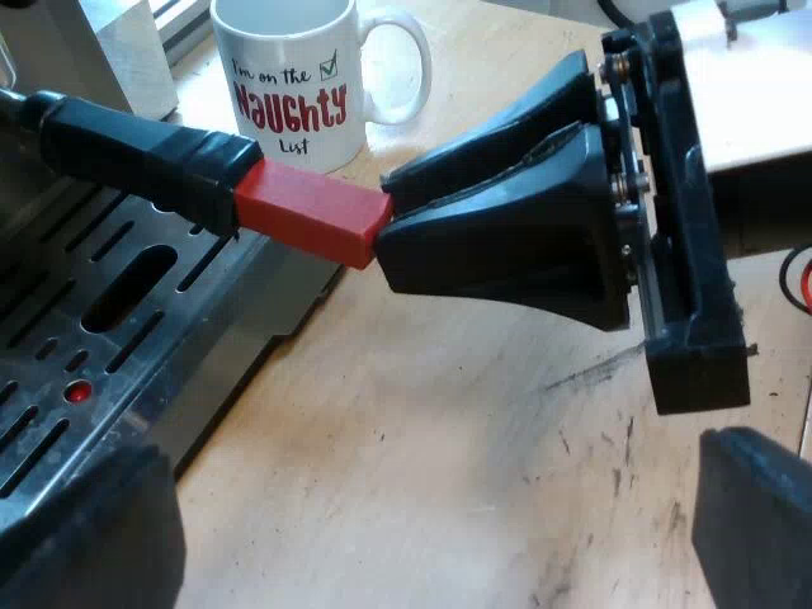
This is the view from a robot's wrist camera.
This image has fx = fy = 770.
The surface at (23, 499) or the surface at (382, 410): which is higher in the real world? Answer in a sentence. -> The surface at (23, 499) is higher.
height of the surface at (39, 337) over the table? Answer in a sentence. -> It's 5.6 cm up.
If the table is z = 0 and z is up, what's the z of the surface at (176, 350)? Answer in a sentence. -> It's 5.6 cm up.
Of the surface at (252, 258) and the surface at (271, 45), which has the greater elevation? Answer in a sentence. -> The surface at (271, 45) is higher.
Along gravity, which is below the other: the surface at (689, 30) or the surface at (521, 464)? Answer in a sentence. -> It's the surface at (521, 464).
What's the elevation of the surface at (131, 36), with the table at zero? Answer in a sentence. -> It's 6.3 cm up.
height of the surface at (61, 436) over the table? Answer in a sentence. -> Its height is 5.5 cm.
